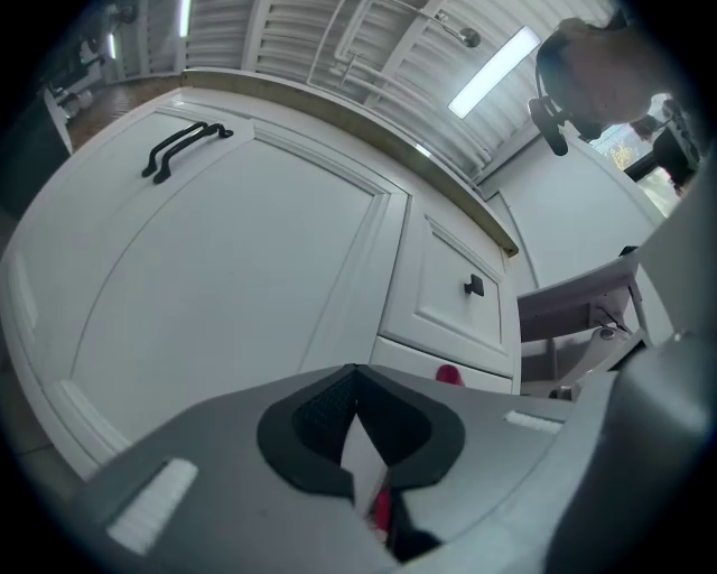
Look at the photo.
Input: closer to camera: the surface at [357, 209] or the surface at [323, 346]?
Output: The surface at [323, 346], it seems.
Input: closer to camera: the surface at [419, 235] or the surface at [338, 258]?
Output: The surface at [338, 258], it seems.
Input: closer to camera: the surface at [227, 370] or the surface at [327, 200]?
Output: The surface at [227, 370], it seems.
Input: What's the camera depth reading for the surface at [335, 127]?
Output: About 244 mm from the camera.
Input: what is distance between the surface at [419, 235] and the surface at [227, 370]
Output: ~243 mm
